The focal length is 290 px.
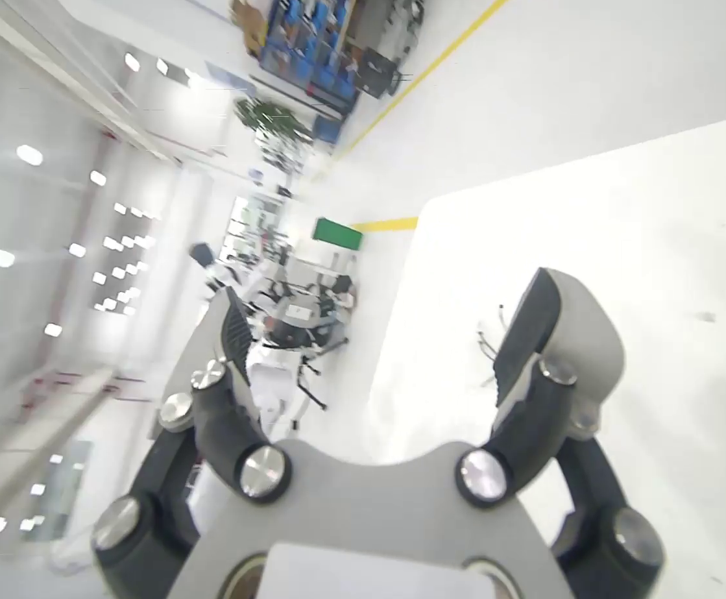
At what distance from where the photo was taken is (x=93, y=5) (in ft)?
11.652

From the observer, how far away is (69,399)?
5708 millimetres

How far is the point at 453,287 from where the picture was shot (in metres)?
0.528

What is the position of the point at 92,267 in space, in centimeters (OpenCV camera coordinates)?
(-519.9, -66.6, 580.3)

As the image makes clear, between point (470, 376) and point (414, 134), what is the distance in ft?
8.317

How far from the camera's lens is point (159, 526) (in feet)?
0.227

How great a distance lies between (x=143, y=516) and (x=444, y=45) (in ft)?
10.571

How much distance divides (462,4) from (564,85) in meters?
1.762

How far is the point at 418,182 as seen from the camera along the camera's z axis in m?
2.151

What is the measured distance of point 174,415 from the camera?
0.265ft

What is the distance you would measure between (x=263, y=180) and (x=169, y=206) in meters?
1.974

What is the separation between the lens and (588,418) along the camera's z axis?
0.073 m

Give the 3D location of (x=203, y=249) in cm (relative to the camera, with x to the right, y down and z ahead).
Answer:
(-152.8, -50.2, 281.1)

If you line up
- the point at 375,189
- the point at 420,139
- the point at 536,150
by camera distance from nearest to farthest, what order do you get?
1. the point at 536,150
2. the point at 420,139
3. the point at 375,189

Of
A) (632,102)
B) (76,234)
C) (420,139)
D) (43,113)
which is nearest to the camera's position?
(632,102)

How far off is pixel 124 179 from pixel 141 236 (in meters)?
1.173

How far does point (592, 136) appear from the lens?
998mm

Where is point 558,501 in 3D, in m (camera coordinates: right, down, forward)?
(0.197, 0.199, 0.304)

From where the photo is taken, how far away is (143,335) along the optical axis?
6.333 m

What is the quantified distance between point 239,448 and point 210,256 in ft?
10.338

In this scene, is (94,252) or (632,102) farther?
(94,252)

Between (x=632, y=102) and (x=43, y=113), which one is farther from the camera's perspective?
(x=43, y=113)

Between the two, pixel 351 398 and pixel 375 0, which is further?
pixel 375 0
